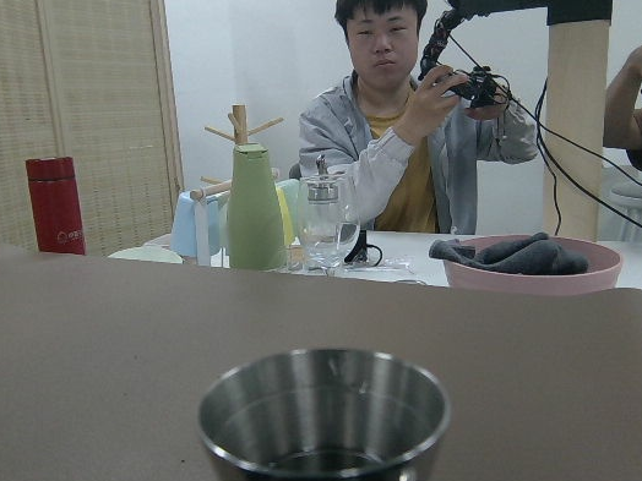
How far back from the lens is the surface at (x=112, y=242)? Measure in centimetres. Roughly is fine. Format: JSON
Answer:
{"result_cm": 178}
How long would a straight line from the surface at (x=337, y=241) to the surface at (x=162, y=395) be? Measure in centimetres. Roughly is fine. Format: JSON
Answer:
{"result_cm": 38}
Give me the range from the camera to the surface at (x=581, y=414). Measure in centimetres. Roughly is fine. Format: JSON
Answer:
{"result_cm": 31}
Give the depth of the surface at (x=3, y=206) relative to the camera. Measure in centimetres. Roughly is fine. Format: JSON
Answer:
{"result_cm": 141}
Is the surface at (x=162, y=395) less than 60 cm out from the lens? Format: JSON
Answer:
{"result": true}
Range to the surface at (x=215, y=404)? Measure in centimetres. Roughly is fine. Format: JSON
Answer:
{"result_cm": 12}
